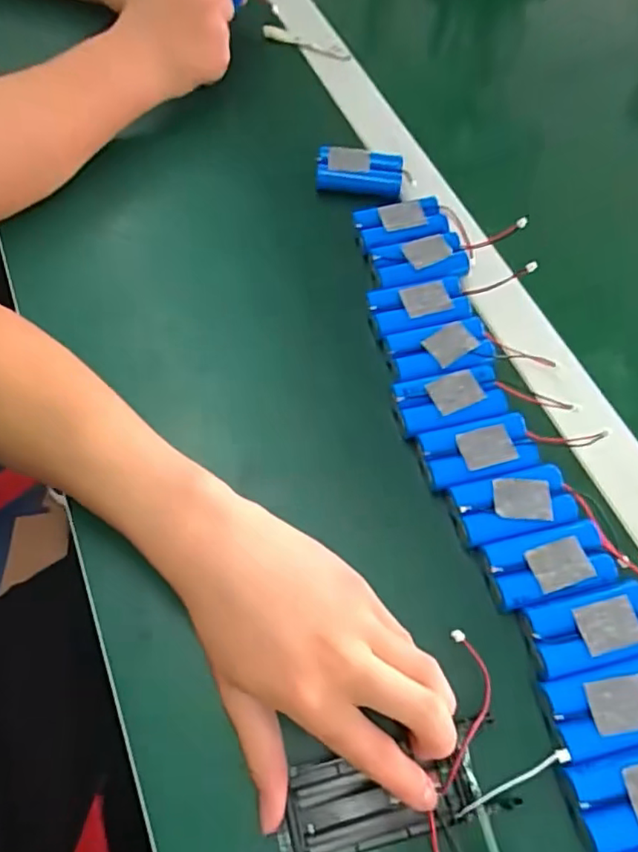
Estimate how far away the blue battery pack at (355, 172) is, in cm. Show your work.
Opposite edges: (316, 166), (405, 178)
Physical size ≈ 7.0 cm
Size in pixels = √((405 - 316)² + (178 - 166)²) = 90 px
Focal length ≈ 580 px
Depth = focal length · physical size / size in pixels = 580 · 7.0 / 90 = 45.1 cm
